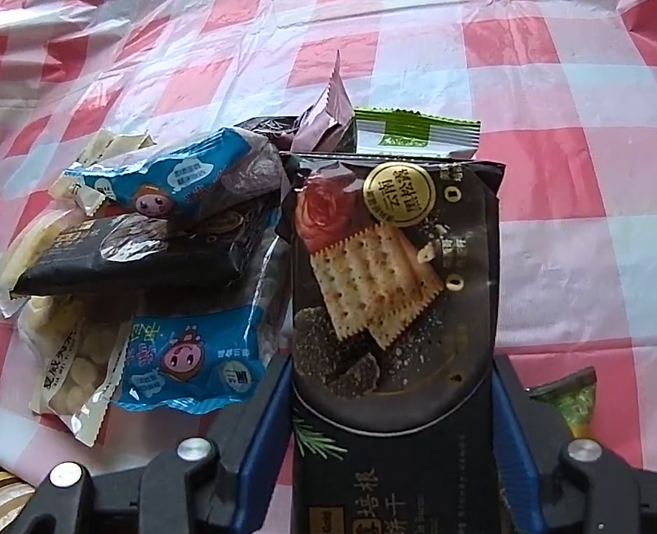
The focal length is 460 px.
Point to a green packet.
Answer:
(562,401)

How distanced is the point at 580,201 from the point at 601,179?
0.02 m

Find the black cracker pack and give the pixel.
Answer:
[393, 349]

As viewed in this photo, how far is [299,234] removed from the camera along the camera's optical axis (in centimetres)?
11.6

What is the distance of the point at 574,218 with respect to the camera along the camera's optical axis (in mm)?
170

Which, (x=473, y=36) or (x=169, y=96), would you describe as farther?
(x=169, y=96)

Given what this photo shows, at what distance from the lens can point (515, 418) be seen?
87 millimetres

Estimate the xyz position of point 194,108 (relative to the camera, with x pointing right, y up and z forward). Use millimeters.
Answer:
(-95, 107, 292)

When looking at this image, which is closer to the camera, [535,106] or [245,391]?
[245,391]

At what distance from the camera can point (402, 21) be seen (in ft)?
0.91

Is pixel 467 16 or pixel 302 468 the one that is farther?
pixel 467 16

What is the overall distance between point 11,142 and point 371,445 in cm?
48.4

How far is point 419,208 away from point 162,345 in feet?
0.38

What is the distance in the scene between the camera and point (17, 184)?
33.5 cm

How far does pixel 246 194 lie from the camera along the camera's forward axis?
0.650 feet

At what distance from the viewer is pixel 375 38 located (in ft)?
0.90

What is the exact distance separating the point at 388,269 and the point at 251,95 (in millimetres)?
210

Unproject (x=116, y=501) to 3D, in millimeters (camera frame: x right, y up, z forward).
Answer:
(-41, -44, 71)

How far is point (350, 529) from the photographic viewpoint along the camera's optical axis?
103 mm
